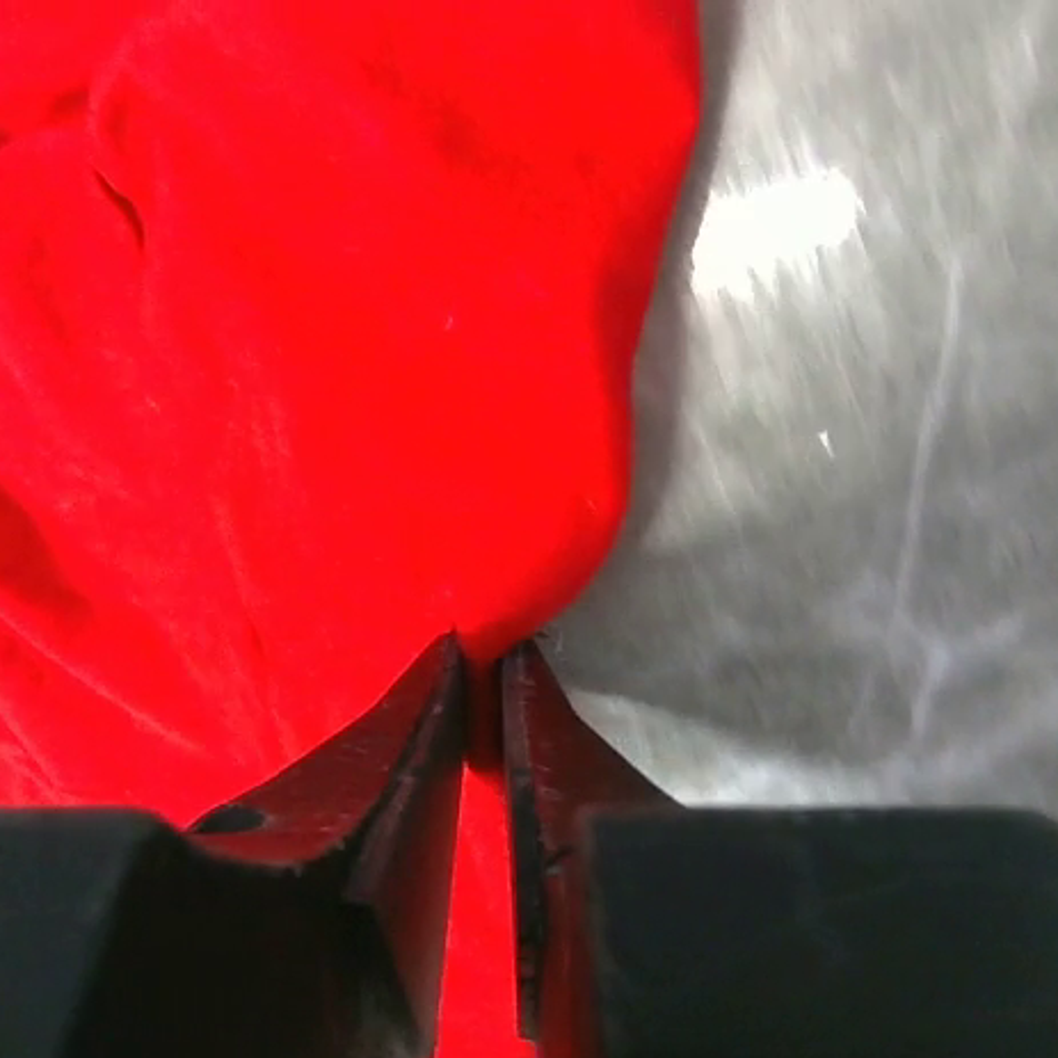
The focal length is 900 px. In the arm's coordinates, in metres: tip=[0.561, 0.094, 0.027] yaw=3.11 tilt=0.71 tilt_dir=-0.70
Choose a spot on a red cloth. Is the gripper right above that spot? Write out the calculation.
Red cloth: at (206, 325)
Spot straight below the gripper: (484, 655)
Error right in the picture ~ -0.056 m
Error up in the picture ~ 0.048 m
Picture right, in the arm's axes = (cos(yaw), sin(yaw)) = (cos(3.11), sin(3.11)) = (-1.000, 0.032)
Picture up, in the arm's axes = (-sin(yaw), cos(yaw)) = (-0.032, -1.000)
Move = error right * picture right + error up * picture up = -0.056 * (-1.000, 0.032) + 0.048 * (-0.032, -1.000) = (0.054, -0.050) m
New position = tip + move = (0.561, 0.094) + (0.054, -0.050) = (0.615, 0.044) m
Length of the move = sqrt(0.054**2 + (-0.050)**2) = 0.074 m
Lined up (within 0.02 m)? 0.074 >= 0.02, so no
